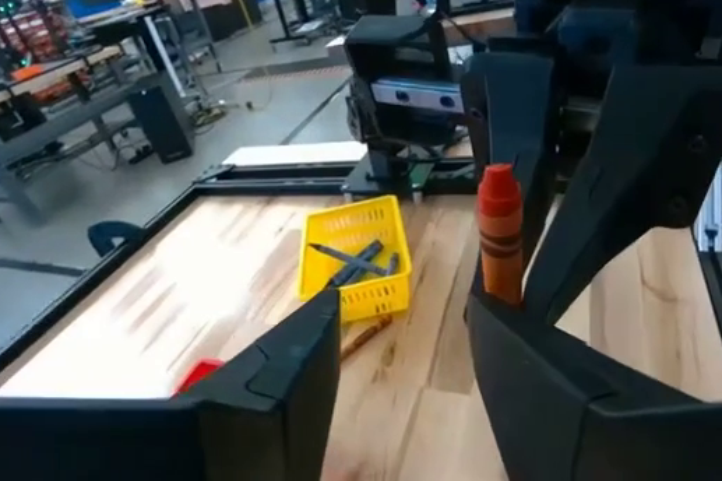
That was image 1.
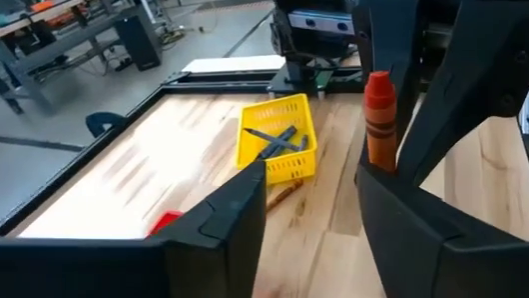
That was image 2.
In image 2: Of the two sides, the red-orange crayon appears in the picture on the right.
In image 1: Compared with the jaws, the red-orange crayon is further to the right in the image.
